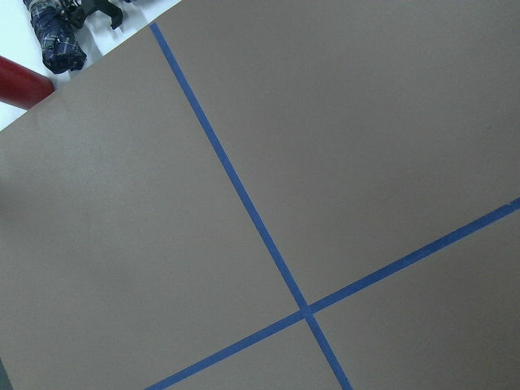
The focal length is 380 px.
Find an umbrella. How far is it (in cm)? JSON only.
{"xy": [62, 53], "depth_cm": 57.1}
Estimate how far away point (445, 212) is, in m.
0.392
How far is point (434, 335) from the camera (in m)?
0.390
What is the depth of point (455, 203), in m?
0.390
